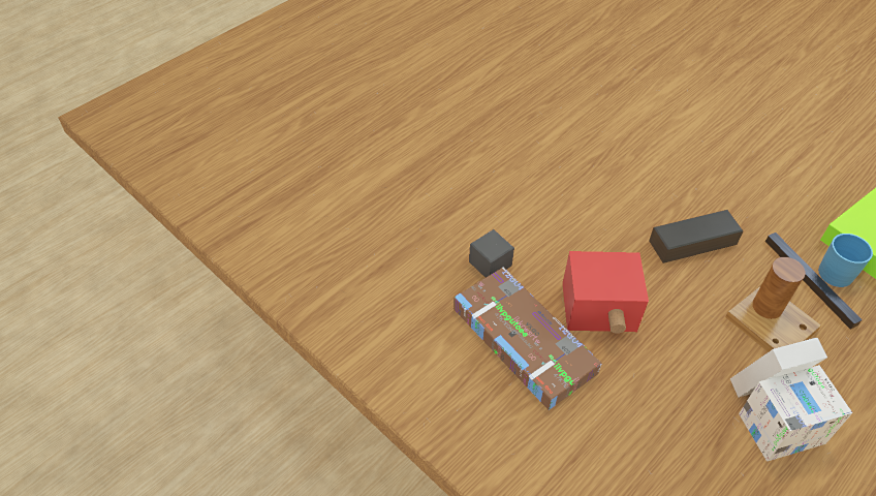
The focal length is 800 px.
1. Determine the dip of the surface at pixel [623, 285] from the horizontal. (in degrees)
0°
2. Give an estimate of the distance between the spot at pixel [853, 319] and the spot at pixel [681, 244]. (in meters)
0.189 metres
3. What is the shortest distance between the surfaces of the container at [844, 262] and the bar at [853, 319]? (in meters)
0.009 metres
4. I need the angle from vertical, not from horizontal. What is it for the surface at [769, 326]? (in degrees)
90°
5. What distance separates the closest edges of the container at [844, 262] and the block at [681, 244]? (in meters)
0.088 metres
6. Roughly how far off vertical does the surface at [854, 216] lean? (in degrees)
90°
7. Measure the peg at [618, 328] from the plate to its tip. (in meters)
0.019 metres
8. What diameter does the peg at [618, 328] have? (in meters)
0.015 metres
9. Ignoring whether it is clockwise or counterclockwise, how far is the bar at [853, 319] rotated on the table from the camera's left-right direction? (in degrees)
64°
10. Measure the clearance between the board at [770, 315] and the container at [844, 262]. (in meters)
0.062 metres
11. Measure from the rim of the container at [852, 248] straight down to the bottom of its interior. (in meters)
0.041 metres
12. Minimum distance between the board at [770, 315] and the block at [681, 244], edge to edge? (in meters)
0.061 metres
